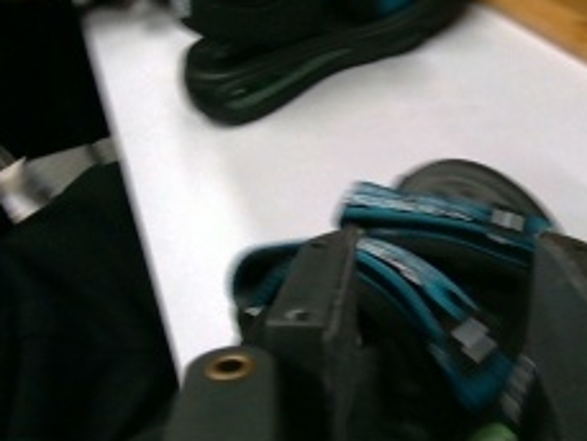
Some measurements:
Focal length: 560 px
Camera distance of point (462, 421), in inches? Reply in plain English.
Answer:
The distance from the camera to point (462, 421) is 5.3 in.
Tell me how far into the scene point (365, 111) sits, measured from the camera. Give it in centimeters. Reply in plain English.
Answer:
In camera coordinates, point (365, 111) has a depth of 31.5 cm.
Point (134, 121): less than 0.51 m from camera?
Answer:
Yes
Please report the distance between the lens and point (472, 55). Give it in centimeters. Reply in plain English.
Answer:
Point (472, 55) sits 31.7 cm from the camera.
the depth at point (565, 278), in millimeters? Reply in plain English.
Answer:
Point (565, 278) sits 79 mm from the camera.
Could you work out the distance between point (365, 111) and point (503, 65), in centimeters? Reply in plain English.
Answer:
A straight line from point (365, 111) to point (503, 65) would be 8.2 cm long.
